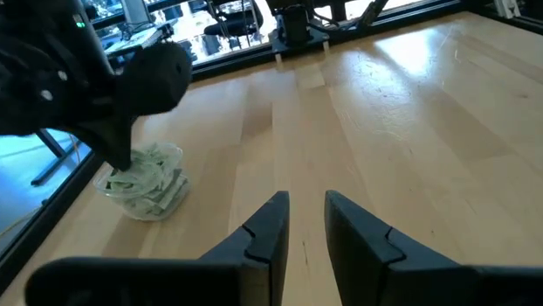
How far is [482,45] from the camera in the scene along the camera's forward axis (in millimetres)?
462

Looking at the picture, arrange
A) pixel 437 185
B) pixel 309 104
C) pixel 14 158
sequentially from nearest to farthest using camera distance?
1. pixel 437 185
2. pixel 309 104
3. pixel 14 158

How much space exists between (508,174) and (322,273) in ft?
0.63

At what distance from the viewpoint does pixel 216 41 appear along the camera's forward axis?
3112mm

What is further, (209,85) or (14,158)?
(14,158)

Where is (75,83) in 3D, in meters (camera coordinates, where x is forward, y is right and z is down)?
(0.214, -0.149, -0.053)

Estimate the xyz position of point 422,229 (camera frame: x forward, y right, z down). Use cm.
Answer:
(22.8, 12.4, 6.2)

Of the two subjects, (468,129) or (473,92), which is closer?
(468,129)

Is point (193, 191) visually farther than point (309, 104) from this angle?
No

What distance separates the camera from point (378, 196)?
266 millimetres

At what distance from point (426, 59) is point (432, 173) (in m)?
0.28

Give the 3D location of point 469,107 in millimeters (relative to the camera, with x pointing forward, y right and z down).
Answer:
(340, 241, -55)

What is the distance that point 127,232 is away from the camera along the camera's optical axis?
1.022ft

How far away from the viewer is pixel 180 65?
0.23 meters

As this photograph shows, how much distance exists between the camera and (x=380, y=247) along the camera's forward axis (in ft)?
0.20

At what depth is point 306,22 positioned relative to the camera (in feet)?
2.05

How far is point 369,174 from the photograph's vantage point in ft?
0.96

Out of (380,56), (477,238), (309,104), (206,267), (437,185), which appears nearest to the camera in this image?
(206,267)

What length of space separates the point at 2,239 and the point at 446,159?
98.31 inches

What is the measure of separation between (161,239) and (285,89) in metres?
0.33

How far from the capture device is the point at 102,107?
9.66 inches

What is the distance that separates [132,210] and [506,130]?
0.41 m

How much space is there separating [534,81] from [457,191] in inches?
8.95
